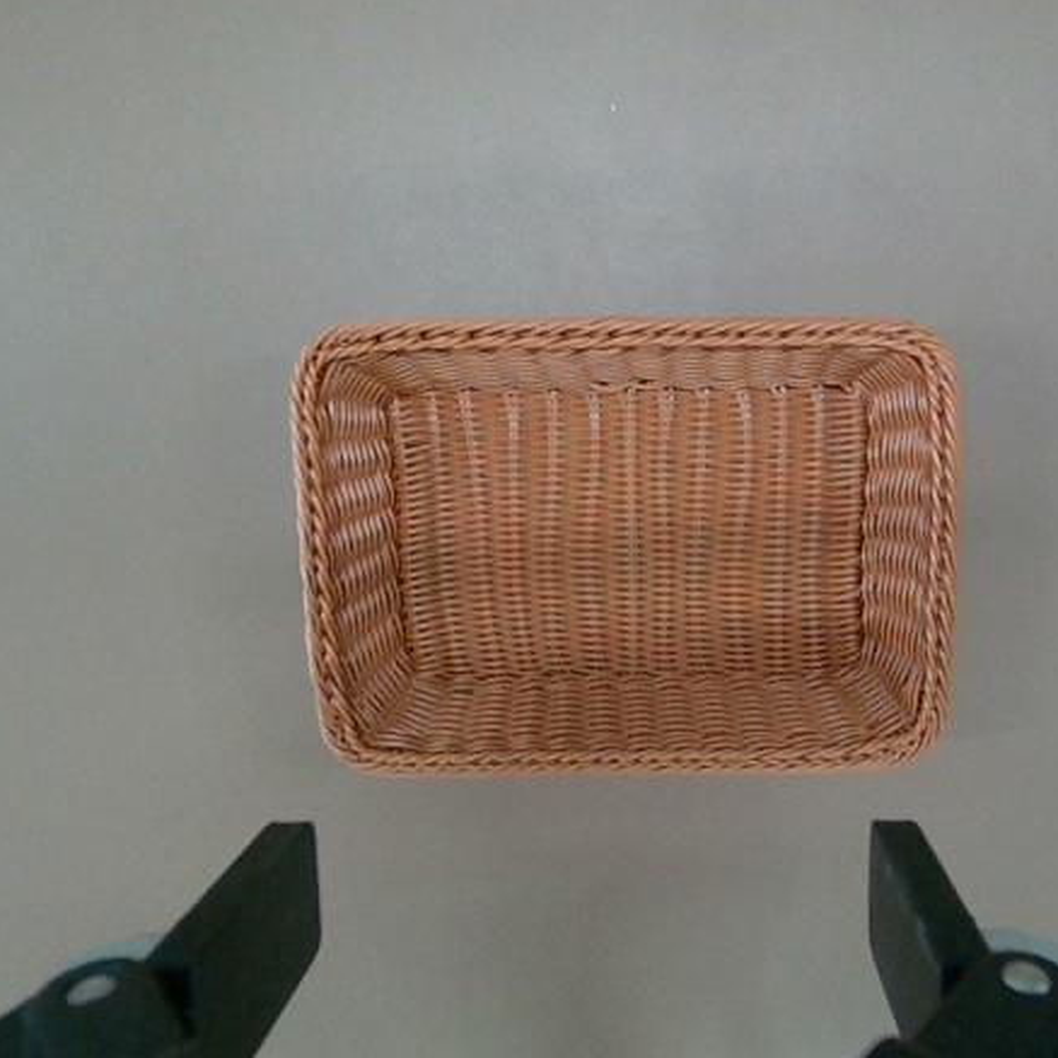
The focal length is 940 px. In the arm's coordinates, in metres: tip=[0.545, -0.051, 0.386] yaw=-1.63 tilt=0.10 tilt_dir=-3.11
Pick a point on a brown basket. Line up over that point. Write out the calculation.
Brown basket: pixel (607, 544)
Spot straight below the gripper: (630, 472)
Offset right in the picture ~ -0.015 m
Offset up in the picture ~ -0.042 m
Picture right, in the arm's axes = (cos(yaw), sin(yaw)) = (cos(-1.63), sin(-1.63)) = (-0.059, -0.998)
Picture up, in the arm's axes = (-sin(yaw), cos(yaw)) = (0.998, -0.059)
Move = offset right * picture right + offset up * picture up = -0.015 * (-0.059, -0.998) + (-0.042) * (0.998, -0.059) = (-0.041, 0.017) m
Goal = tip + move = (0.545, -0.051) + (-0.041, 0.017) = (0.504, -0.034) m
Distance to move = sqrt((-0.041)**2 + 0.017**2) = 0.044 m
Lined up before the move (within 0.02 m)? 0.044 >= 0.02, so no
